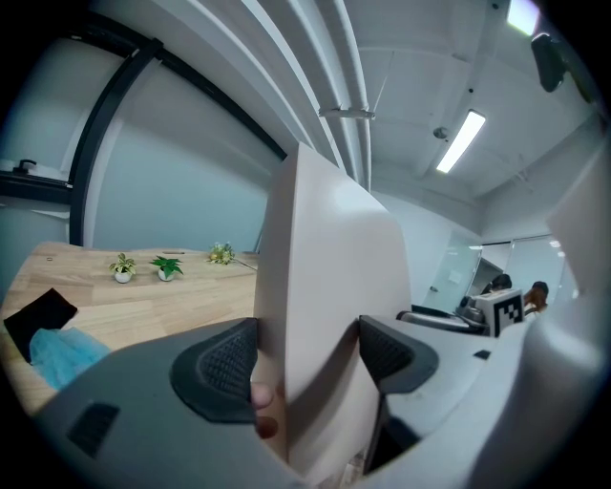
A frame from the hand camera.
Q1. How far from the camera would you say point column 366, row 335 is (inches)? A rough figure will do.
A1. about 3 in

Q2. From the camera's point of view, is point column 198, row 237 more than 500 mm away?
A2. yes

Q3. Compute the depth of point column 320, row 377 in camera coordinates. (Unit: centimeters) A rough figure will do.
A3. about 7 cm

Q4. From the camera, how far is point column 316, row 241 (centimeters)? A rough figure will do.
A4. about 9 cm

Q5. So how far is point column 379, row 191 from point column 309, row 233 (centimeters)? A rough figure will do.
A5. about 346 cm

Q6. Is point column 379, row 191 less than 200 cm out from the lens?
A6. no

